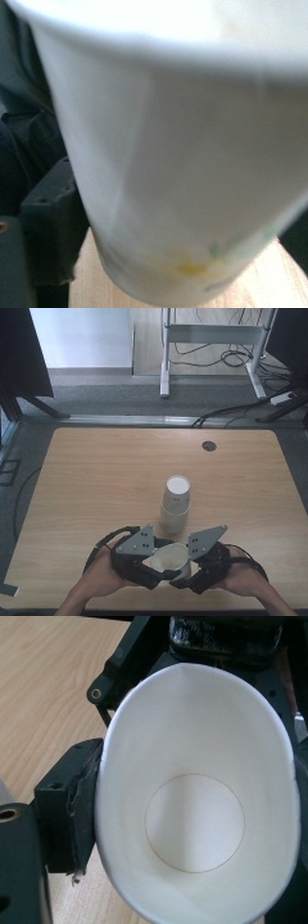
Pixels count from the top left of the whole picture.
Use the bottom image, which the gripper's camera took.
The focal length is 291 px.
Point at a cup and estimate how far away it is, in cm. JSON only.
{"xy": [195, 804], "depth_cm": 12.5}
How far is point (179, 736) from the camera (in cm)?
11.3
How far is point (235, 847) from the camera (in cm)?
11.7
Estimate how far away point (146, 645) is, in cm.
15.7
